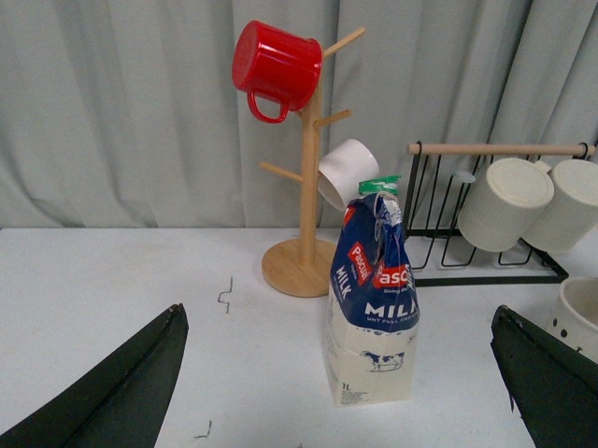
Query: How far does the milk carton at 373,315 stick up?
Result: 20.7 centimetres
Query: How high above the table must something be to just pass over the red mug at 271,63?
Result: 30.8 centimetres
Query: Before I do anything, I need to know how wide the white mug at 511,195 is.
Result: 7.6 centimetres
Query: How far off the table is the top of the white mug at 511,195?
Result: 16.9 centimetres
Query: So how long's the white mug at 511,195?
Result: 12.3 centimetres
